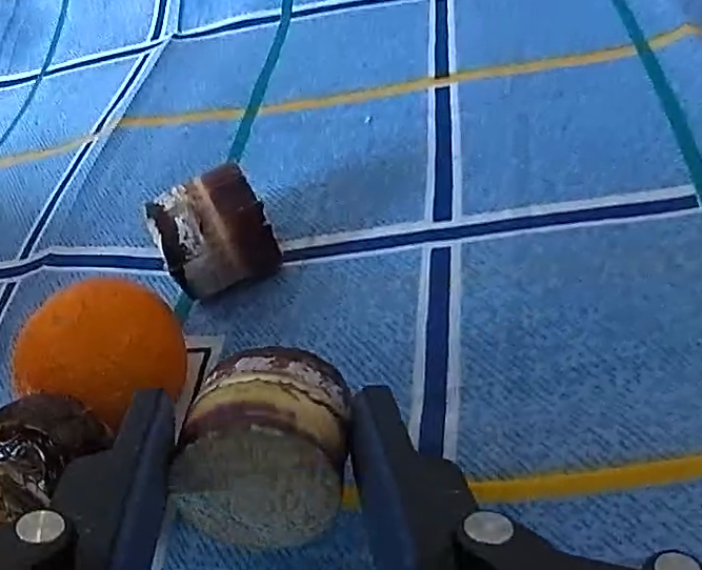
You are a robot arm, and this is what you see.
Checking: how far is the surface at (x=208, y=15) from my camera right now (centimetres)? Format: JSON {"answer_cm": 31.4}
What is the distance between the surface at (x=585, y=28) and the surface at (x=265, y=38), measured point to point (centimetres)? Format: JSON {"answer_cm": 14.9}
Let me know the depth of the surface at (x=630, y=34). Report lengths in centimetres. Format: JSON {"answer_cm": 22.0}
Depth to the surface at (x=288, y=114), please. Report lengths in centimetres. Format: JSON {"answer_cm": 24.7}
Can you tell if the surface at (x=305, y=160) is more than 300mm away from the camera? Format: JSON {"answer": false}
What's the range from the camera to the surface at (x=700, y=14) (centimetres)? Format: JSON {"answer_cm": 21.5}
